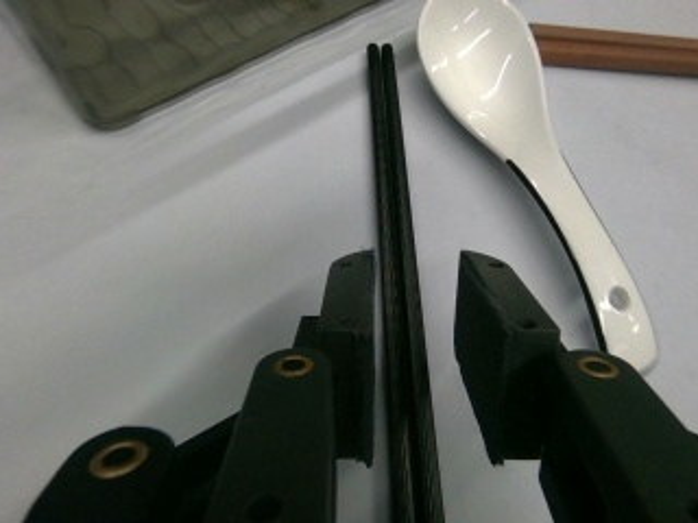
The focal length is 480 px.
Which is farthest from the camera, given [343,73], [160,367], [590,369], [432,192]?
[343,73]

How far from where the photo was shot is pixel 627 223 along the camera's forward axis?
0.480 feet

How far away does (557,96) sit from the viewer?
0.553 ft

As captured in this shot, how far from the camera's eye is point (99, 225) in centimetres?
13.7

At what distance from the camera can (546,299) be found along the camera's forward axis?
0.438 feet

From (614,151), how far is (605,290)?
6.4 centimetres

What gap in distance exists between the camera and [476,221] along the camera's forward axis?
14.4cm

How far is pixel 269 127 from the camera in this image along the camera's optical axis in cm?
15.6

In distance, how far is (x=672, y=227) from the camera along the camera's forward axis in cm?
14.6

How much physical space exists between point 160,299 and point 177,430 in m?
0.035

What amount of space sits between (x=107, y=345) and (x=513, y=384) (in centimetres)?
10.0

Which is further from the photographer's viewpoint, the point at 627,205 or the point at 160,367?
the point at 627,205

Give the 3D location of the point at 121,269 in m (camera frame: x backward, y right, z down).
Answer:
(-0.132, -0.062, 0.002)

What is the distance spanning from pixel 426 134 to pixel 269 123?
0.171 ft

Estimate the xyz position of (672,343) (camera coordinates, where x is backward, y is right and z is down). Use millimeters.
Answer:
(-129, 92, 23)

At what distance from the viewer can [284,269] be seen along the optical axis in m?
0.134

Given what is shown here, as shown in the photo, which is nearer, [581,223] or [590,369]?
[590,369]
